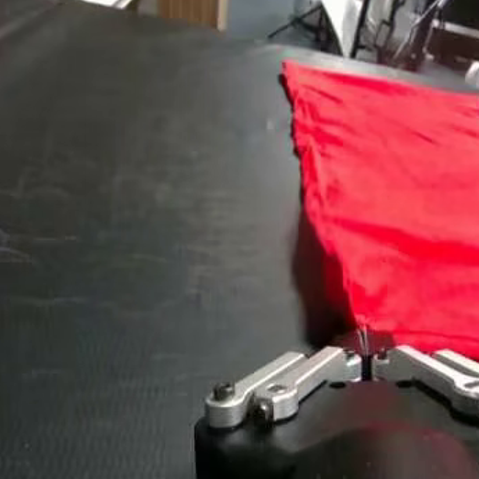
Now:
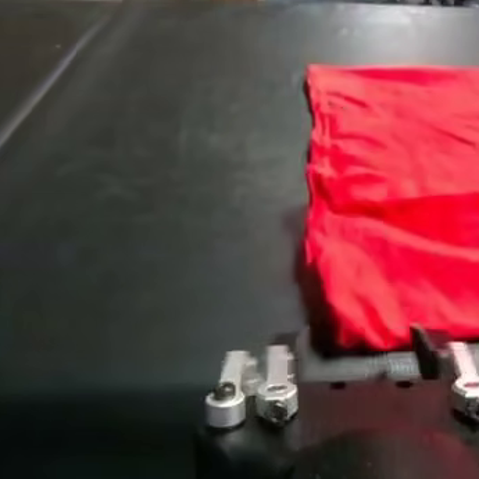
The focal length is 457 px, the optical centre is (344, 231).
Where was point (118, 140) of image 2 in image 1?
[20, 172]
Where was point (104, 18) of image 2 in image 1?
[32, 13]
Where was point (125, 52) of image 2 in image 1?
[53, 57]
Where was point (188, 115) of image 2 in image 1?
[128, 151]
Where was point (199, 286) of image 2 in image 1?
[117, 436]
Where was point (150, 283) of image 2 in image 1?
[30, 428]
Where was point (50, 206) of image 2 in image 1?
out of view
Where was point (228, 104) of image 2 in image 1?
[184, 144]
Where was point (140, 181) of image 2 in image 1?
[44, 237]
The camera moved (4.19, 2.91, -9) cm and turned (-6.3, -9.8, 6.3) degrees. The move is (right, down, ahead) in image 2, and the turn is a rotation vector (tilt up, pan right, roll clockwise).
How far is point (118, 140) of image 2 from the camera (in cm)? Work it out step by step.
Same point in image 1: (20, 172)
Lens distortion: small
Corrected for the turn = (20, 172) rotated by (6.3, 9.8, -6.3) degrees = (115, 158)
Shift in y = 158 - 140 = 18 px
Pixels from centre = 158 - 231 = -73 px
Depth = (focal length × move down - pixels from centre × move ahead) / shift = (457 × 2.91 - (-73) × (-9)) / 18 = (1329.87 - 657) / 18 = 672.87 / 18 = 37.4 cm
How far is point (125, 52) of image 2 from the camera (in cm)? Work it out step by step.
Same point in image 1: (53, 57)
Lens distortion: small
Corrected for the turn = (53, 57) rotated by (6.3, 9.8, -6.3) degrees = (125, 44)
Shift in y = 44 - 52 = -8 px, too small to triangulate
Estimated depth ≈ 50.2 cm
